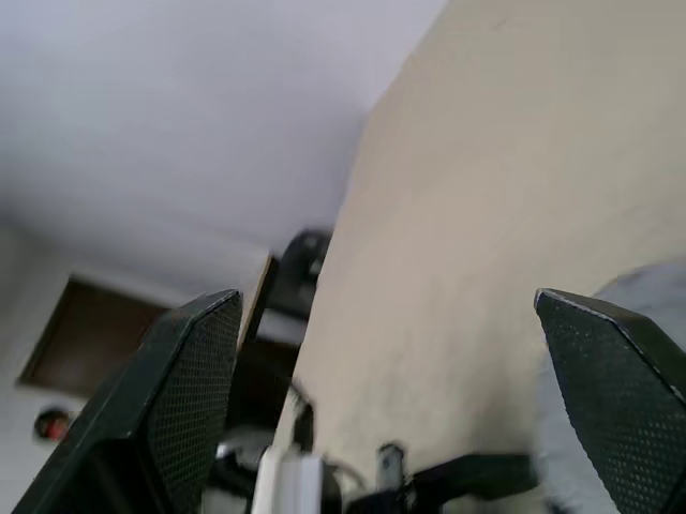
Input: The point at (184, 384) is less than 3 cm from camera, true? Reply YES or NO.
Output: NO
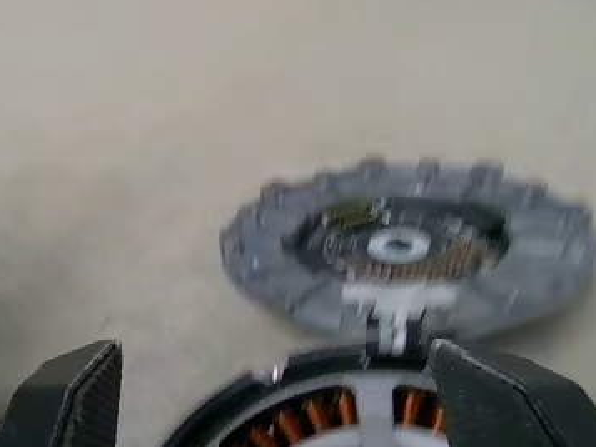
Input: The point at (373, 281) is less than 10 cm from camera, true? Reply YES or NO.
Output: NO
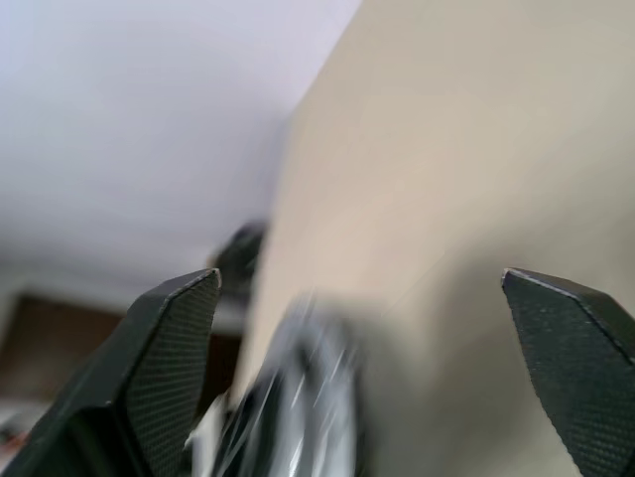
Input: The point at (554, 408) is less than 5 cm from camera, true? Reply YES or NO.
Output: NO
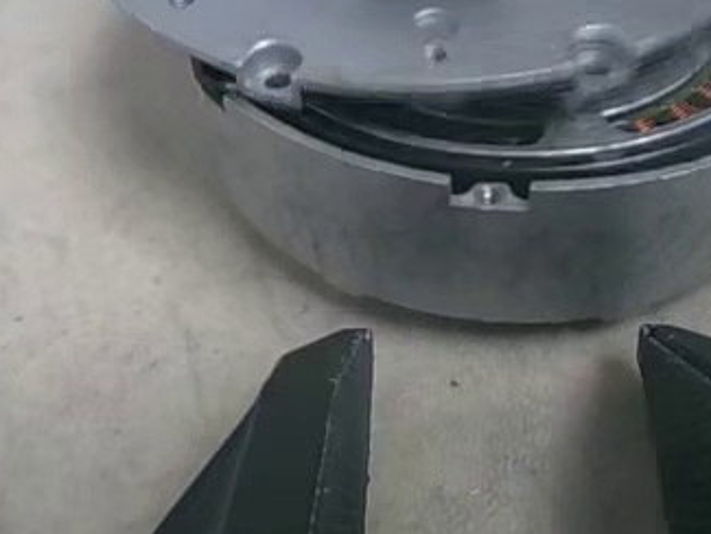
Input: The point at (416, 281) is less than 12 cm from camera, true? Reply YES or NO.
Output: YES
